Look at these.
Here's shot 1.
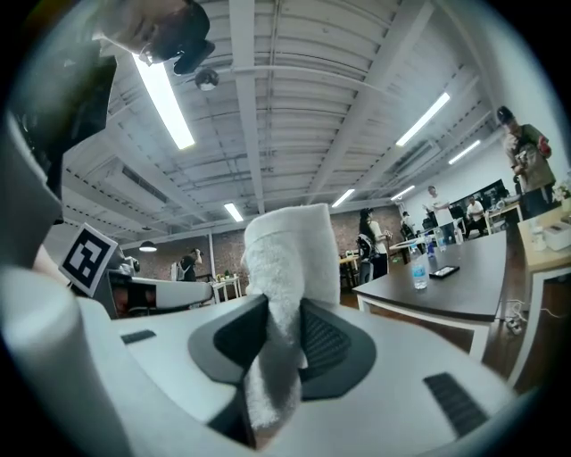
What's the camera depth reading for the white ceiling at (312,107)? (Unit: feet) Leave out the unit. 5.1
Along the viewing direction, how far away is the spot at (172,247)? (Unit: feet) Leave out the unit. 13.5
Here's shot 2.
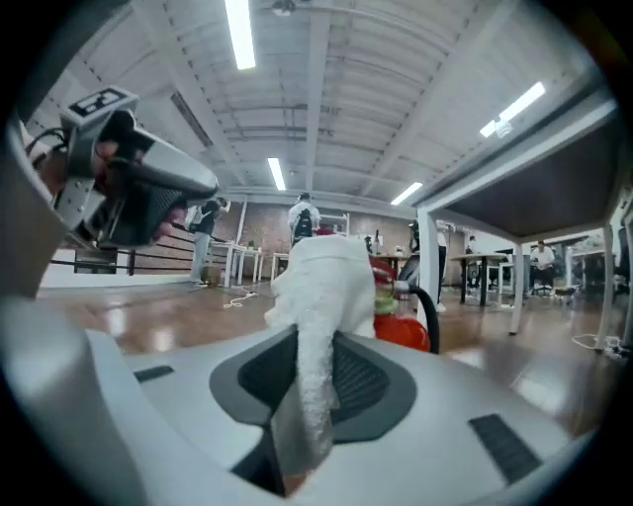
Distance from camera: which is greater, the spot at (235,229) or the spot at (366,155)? spot at (235,229)
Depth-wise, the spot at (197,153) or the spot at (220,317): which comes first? spot at (220,317)
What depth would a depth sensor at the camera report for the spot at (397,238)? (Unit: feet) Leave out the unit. 14.8
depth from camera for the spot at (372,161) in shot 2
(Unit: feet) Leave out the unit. 10.0
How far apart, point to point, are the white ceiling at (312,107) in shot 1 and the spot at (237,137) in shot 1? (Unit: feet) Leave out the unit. 4.0
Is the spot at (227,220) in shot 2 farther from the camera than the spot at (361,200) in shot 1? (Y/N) N
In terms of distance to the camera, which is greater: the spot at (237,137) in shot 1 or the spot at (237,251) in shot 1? spot at (237,251) in shot 1
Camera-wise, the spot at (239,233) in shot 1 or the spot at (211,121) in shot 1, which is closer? spot at (211,121) in shot 1
